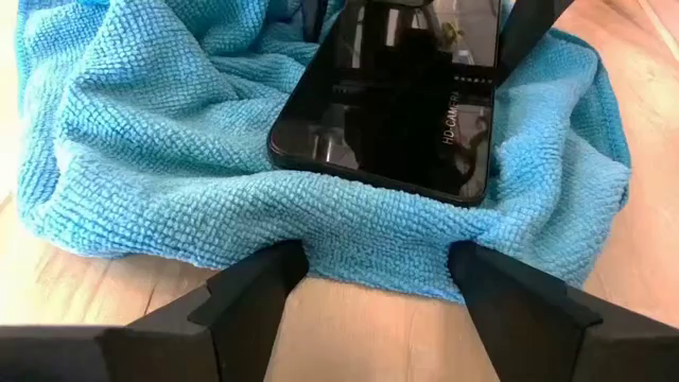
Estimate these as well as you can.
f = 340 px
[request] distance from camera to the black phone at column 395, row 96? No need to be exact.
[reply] 127 mm
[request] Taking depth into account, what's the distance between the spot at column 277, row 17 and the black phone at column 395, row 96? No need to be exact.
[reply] 71 mm
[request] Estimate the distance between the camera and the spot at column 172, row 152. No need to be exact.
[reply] 109 mm
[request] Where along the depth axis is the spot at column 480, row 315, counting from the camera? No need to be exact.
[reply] 92 mm
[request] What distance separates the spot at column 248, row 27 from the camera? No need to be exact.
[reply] 139 mm
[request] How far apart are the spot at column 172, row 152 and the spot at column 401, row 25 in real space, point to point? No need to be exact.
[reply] 103 mm
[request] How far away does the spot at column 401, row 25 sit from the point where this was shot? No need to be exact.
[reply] 143 mm
